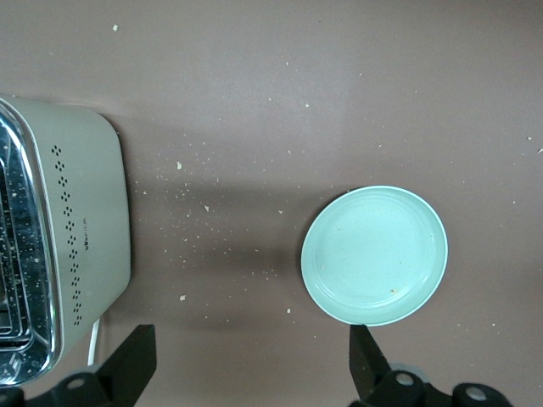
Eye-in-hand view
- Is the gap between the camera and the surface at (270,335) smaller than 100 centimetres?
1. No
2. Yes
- 2.
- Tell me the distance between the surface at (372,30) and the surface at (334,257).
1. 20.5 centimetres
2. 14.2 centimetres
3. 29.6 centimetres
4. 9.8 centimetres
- 3.
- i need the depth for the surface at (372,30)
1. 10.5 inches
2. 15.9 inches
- 2.
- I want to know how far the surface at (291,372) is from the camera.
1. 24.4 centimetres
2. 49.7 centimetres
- 2.
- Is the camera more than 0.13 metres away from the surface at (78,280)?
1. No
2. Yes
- 2.
